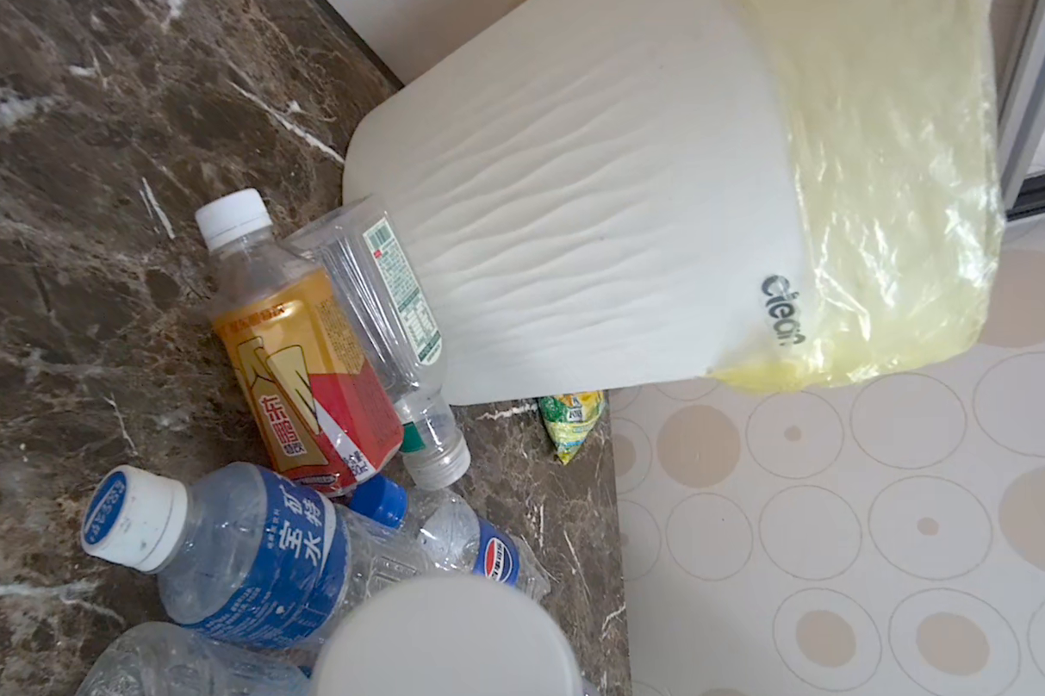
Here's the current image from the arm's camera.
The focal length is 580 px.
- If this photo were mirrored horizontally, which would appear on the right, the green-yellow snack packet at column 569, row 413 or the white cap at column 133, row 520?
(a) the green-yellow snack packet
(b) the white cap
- b
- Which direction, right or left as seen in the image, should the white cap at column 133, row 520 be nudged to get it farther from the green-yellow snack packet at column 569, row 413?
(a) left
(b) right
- a
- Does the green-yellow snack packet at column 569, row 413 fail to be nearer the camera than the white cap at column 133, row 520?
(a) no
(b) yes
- b
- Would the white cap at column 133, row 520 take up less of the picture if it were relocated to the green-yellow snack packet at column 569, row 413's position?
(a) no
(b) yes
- b
